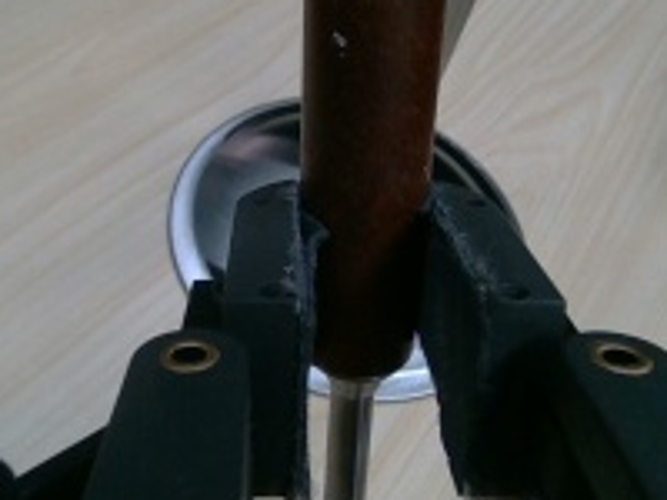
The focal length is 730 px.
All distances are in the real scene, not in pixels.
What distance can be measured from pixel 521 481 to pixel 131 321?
0.198 metres

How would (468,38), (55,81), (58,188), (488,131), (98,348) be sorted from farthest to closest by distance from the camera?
(468,38)
(488,131)
(55,81)
(58,188)
(98,348)

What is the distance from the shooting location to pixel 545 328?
0.253ft

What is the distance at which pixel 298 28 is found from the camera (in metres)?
0.369

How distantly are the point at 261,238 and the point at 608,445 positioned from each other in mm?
44

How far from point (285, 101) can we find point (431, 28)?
0.814 ft

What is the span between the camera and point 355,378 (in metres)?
0.105

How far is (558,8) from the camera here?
0.432 meters

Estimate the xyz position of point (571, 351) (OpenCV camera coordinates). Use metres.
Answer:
(0.024, 0.010, 0.074)

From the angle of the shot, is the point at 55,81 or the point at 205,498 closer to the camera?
the point at 205,498

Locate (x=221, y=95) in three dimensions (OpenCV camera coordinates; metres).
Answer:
(-0.052, -0.072, 0.331)

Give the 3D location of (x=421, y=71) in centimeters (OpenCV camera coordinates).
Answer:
(1.1, -2.2, 8.8)

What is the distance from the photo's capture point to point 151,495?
0.055 metres

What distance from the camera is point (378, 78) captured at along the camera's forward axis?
8.7 cm

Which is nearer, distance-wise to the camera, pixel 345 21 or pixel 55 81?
pixel 345 21

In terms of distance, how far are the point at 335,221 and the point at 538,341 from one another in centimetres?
3.0

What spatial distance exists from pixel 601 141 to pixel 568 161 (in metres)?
0.028

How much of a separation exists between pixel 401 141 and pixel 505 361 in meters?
0.030

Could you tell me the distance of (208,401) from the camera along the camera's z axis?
0.211ft

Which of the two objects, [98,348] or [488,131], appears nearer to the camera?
[98,348]

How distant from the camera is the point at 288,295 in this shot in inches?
3.03

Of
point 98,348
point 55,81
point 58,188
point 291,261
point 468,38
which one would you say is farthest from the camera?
point 468,38

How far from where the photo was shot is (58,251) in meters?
0.266
